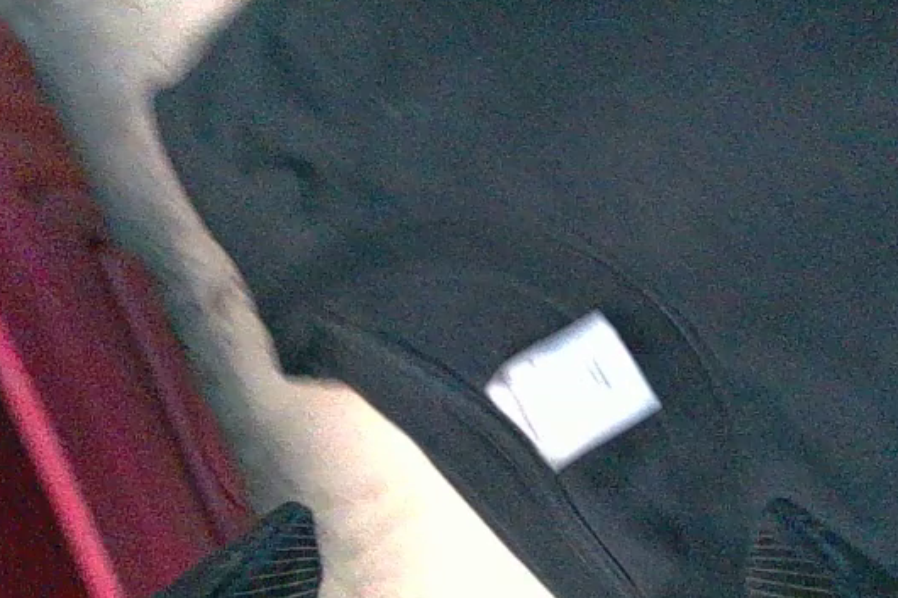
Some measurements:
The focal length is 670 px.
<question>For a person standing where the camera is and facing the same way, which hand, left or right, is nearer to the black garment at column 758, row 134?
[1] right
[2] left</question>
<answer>1</answer>
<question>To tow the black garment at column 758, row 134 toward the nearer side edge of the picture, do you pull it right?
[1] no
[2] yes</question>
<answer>2</answer>
